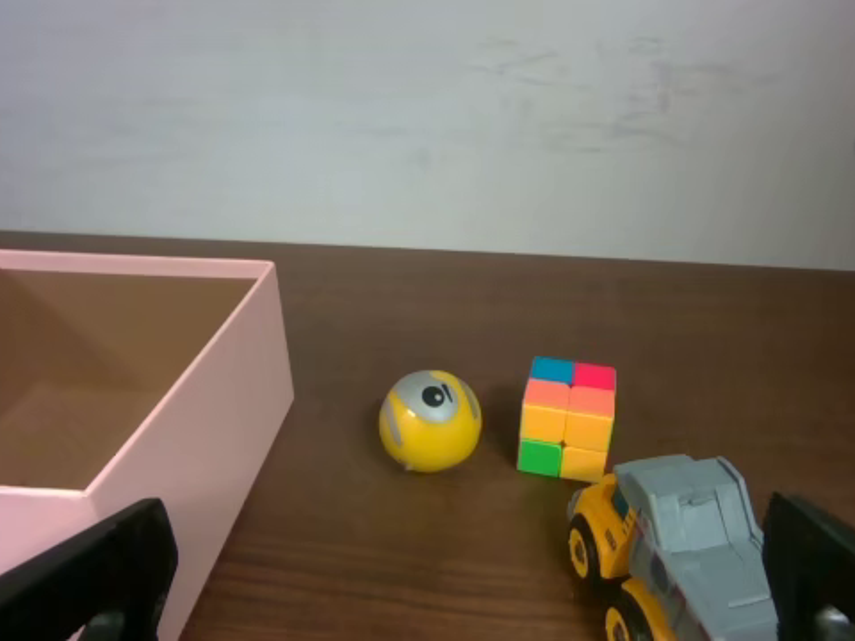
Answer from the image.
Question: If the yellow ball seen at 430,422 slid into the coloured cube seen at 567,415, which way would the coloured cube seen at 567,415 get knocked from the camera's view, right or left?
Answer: right

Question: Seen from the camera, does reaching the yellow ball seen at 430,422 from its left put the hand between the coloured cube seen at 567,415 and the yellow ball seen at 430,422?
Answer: no

